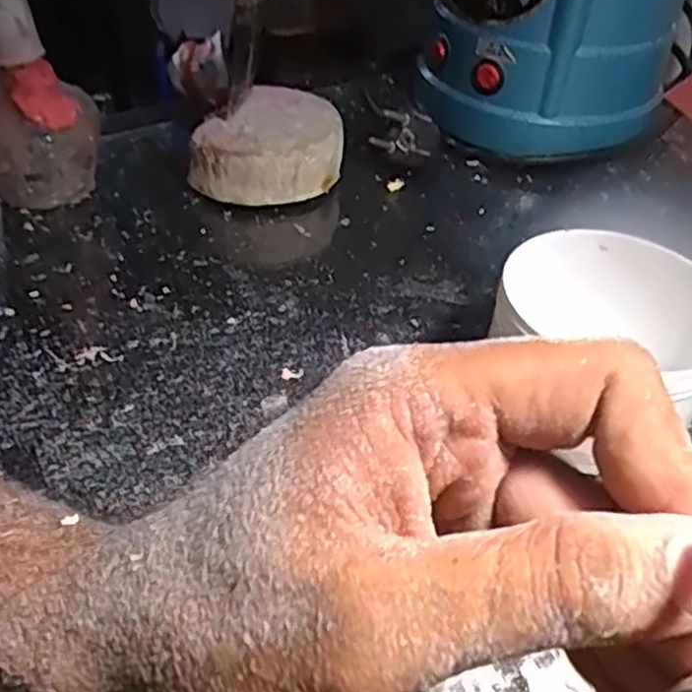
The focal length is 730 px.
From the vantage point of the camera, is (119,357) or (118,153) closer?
(119,357)

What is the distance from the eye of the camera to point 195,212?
0.434 metres

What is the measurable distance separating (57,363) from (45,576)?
0.184m

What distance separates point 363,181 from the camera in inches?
17.83

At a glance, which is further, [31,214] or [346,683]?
[31,214]

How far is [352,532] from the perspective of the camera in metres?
0.128

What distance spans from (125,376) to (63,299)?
0.218 ft

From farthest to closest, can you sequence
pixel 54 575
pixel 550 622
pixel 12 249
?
pixel 12 249
pixel 54 575
pixel 550 622

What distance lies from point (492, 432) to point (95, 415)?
21.6cm

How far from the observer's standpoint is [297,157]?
1.344ft

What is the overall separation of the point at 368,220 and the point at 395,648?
13.38 inches

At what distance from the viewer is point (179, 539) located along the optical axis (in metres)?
0.142

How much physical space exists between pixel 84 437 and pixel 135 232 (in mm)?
147

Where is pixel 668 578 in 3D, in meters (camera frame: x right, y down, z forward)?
(0.051, 0.037, 0.114)

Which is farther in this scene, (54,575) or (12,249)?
(12,249)

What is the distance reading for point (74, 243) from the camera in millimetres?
400

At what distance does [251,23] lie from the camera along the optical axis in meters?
0.395

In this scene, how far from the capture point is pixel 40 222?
411 millimetres

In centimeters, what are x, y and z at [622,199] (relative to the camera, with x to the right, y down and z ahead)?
(18.1, -9.6, 47.8)

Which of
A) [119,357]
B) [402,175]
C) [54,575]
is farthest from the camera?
[402,175]

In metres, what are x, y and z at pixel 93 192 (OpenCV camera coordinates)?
(-0.148, -0.090, 0.431)

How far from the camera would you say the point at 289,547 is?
126 mm

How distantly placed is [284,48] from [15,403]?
0.714m
